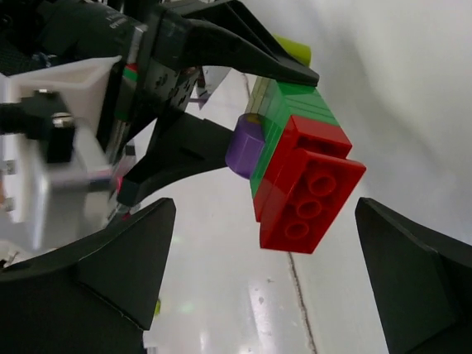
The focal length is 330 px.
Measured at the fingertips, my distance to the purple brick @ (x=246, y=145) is 0.07 metres.
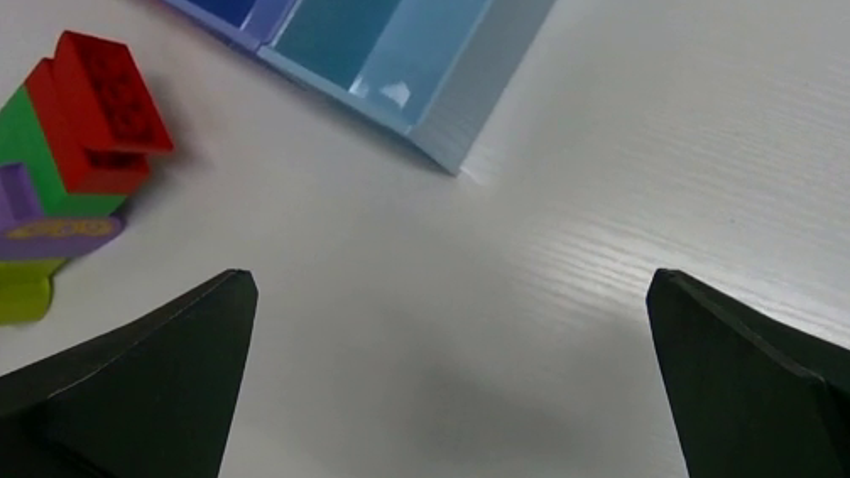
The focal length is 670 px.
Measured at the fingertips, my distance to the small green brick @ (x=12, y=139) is 0.27 metres.
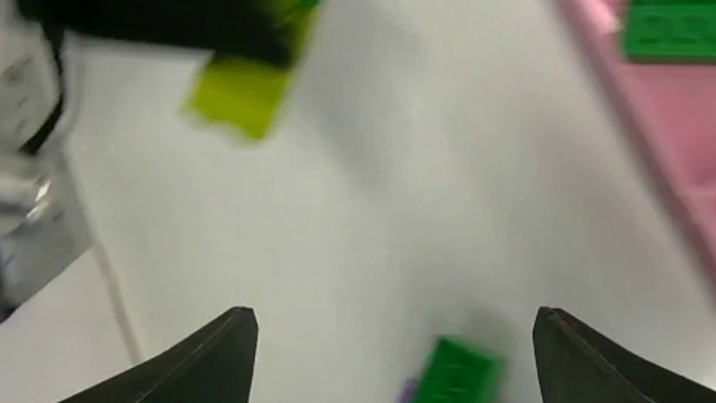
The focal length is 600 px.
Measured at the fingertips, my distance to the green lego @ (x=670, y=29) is 0.23 metres.
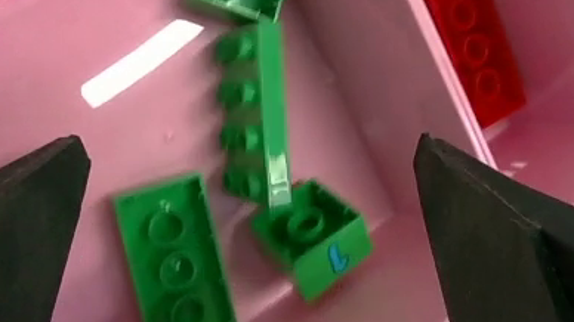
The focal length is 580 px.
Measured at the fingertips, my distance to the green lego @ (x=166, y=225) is 0.07 metres.
